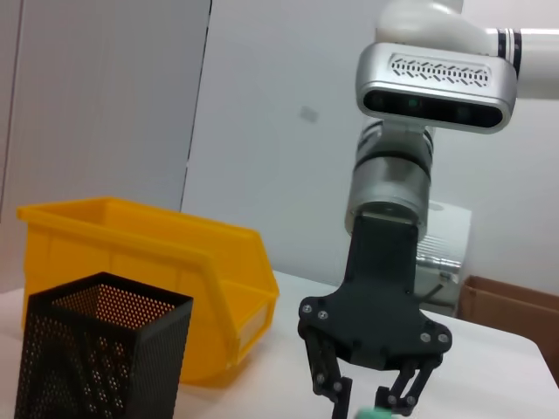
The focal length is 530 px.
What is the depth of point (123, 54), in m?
0.71
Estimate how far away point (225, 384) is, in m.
0.48
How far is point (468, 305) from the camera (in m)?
2.52
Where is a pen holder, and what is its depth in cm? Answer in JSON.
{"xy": [97, 358], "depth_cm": 29.5}
